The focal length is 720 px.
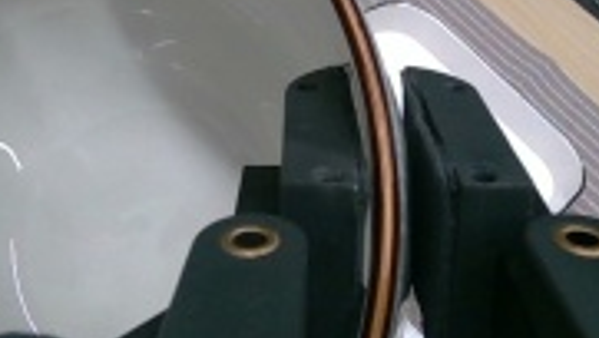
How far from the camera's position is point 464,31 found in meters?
0.461

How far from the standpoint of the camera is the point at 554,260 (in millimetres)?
63

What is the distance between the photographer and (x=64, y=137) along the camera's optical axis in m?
0.140

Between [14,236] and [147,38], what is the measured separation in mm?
49

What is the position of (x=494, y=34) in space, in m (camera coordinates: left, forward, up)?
(-0.131, 0.473, 0.090)

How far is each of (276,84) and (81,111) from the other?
4.4cm

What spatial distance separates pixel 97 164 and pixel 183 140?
0.019 metres

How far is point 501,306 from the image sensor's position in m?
0.072

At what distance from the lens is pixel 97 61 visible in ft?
0.432

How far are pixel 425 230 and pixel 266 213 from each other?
0.017 metres

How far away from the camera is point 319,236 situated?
70mm

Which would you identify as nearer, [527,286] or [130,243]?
[527,286]

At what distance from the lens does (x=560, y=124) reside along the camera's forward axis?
1.438 feet

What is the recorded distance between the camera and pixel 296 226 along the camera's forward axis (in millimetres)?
67

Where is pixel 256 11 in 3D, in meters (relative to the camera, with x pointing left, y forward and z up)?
(0.006, 0.107, 0.024)

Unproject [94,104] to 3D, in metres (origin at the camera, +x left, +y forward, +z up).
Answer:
(0.039, 0.136, 0.012)

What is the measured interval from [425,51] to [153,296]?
1.052 feet

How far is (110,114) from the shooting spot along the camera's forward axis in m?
0.136

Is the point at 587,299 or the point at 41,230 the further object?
the point at 41,230

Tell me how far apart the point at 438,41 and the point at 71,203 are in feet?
1.045

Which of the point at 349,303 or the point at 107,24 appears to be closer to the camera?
the point at 349,303
